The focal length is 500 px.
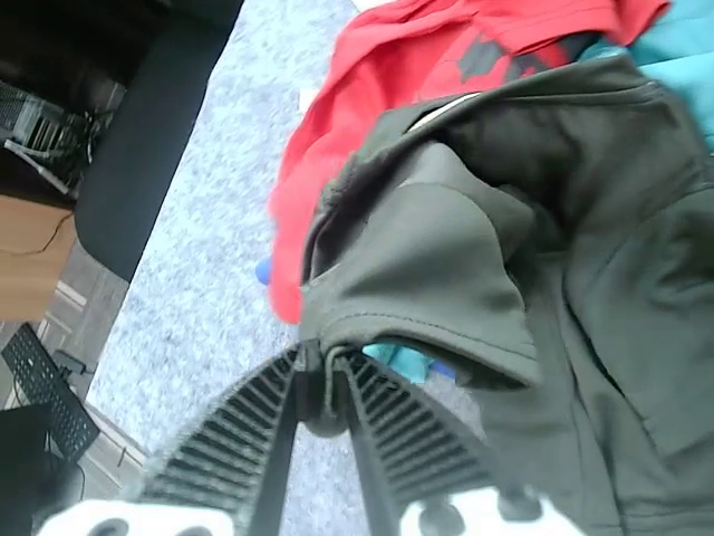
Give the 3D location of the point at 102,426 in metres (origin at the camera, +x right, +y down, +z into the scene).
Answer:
(-0.691, 0.430, 1.383)

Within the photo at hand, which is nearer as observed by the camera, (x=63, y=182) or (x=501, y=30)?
(x=501, y=30)

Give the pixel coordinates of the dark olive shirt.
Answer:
(502, 257)

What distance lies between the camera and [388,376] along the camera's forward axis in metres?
0.11

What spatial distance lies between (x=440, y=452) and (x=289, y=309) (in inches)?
8.12

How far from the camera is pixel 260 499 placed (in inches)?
3.23

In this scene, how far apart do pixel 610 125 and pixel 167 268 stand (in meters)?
0.31

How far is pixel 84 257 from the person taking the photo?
158.8 cm

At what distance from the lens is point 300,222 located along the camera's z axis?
0.29 metres

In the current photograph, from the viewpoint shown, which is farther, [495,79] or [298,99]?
[298,99]

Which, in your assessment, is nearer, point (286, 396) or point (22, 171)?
point (286, 396)

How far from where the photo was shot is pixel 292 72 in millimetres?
351

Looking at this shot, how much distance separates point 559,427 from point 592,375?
3.2cm

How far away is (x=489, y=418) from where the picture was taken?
0.26 metres

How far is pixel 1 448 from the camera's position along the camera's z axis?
1.31 m

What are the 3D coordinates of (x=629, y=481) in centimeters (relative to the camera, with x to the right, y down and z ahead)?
(13.1, 10.1, 24.0)

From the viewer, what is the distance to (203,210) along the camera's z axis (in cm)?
37.1

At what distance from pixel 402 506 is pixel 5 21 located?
1290 millimetres
